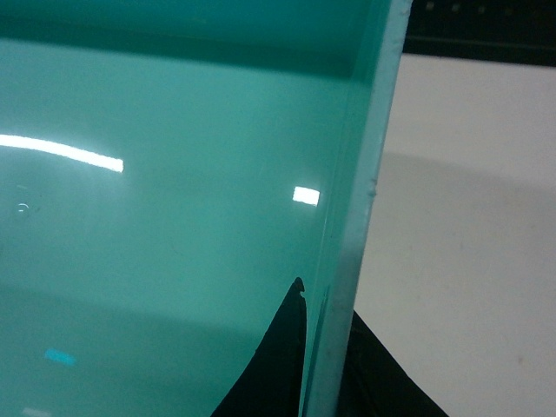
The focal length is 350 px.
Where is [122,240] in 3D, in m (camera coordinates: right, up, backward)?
(-0.078, -0.012, -0.167)

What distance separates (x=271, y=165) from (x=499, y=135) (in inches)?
7.21

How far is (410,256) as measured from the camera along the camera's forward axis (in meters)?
0.218

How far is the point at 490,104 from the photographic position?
0.259 meters

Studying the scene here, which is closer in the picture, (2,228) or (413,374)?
(2,228)

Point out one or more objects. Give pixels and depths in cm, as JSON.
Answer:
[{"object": "box", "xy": [175, 218], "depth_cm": 16.7}]

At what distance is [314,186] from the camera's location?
0.539 ft

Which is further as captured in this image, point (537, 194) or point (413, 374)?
point (537, 194)

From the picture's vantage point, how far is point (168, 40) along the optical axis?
18.1 cm

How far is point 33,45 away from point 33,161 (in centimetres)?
6.5

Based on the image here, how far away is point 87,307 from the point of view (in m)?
0.164

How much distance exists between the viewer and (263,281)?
15.9 centimetres

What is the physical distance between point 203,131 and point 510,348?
0.694 ft

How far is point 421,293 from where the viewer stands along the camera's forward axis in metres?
0.209

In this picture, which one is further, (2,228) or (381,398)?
(2,228)

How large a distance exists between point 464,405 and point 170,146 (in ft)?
0.683

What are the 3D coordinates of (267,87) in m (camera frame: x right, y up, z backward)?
(-0.008, 0.064, -0.174)

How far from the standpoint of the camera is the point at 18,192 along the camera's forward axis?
0.570 feet
